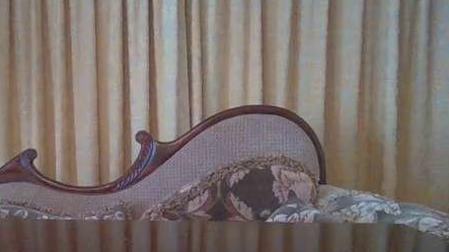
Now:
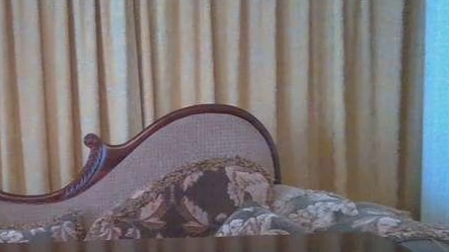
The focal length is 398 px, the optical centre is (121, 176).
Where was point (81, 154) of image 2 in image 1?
[130, 150]
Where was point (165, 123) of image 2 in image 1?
[213, 123]
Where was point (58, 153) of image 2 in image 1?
[108, 148]
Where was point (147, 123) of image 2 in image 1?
[195, 123]
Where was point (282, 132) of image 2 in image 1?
[329, 133]
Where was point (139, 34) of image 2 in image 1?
[190, 36]
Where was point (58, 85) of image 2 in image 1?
[110, 84]
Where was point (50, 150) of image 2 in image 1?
[101, 145]
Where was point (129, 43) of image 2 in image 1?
[180, 44]
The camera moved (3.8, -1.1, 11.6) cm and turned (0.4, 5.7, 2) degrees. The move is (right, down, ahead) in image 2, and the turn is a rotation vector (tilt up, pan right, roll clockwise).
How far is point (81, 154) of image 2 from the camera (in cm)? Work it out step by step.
Same point in image 1: (130, 150)
Lens distortion: small
Corrected for the turn = (130, 150) rotated by (-0.4, -5.7, -2) degrees = (89, 153)
Disparity in x = 89 - 81 = 8 px, too small to triangulate
Estimated depth ≈ 220.4 cm
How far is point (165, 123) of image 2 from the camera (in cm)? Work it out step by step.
Same point in image 1: (213, 123)
Lens distortion: small
Corrected for the turn = (213, 123) rotated by (-0.4, -5.7, -2) degrees = (170, 124)
Disparity in x = 170 - 165 = 5 px, too small to triangulate
Estimated depth ≈ 170.2 cm
